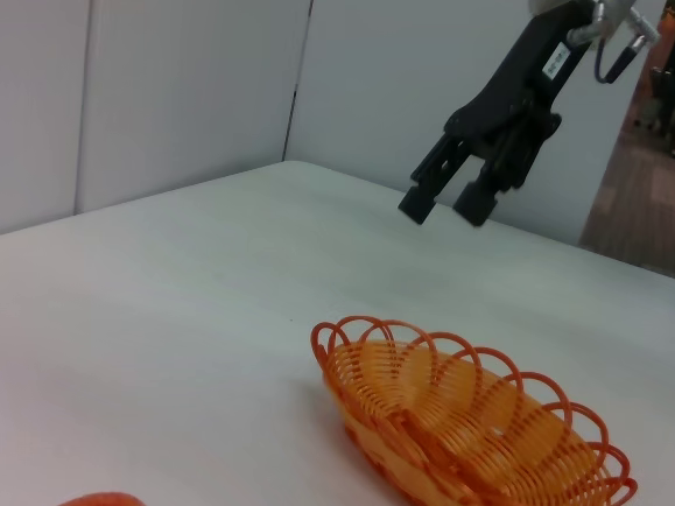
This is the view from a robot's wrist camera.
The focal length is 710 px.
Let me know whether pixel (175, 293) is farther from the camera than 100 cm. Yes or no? no
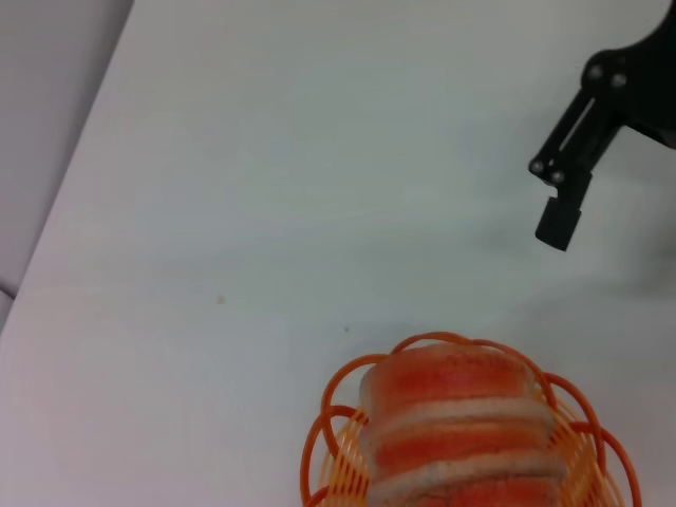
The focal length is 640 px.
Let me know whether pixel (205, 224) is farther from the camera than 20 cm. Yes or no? yes
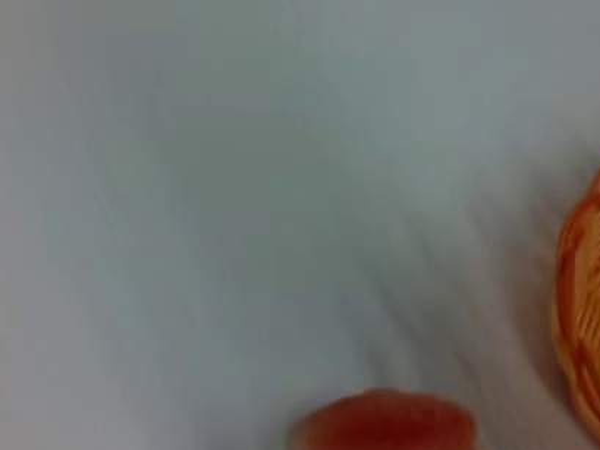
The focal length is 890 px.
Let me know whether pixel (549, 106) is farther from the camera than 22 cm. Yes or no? yes
